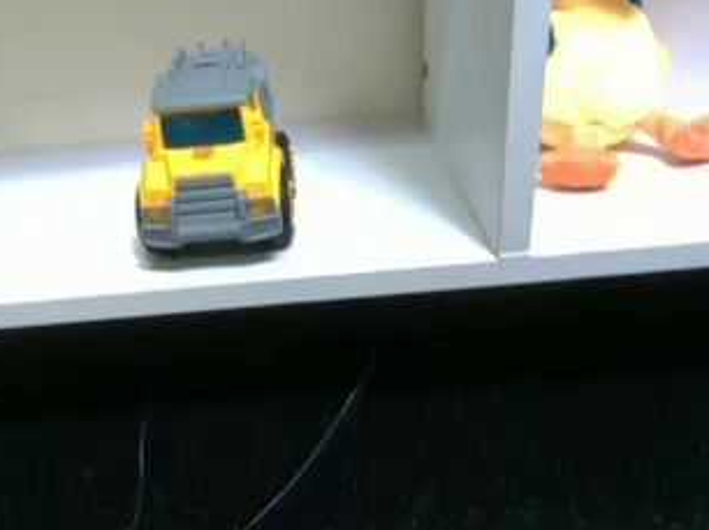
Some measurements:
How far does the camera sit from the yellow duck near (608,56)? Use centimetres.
The camera is 34.3 centimetres from the yellow duck near (608,56).
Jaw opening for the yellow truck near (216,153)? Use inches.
roughly 2.4 inches
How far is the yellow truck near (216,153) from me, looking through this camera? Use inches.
It's about 12.2 inches away.
